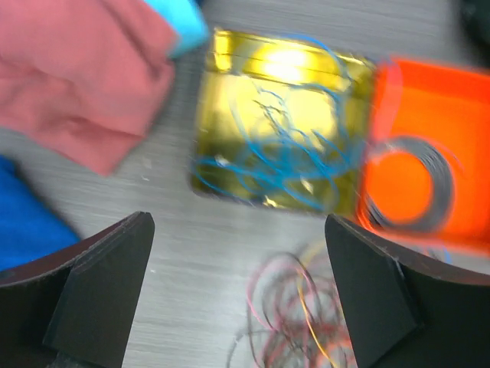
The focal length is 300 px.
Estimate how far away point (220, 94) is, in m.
0.336
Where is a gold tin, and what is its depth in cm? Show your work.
Position in the image: (243, 61)
Edges: (197, 110), (364, 136)
Apparent span = sqrt((364 - 197)**2 + (136 - 110)**2) = 169 px
Real span ~ 17.5 cm
Distance = focal length * real span / apparent span = 300 * 17.5 / 169 = 31.1 cm
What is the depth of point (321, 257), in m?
0.344
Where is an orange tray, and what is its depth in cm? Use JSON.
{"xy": [445, 106], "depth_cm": 36.6}
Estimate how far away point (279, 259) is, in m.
0.341
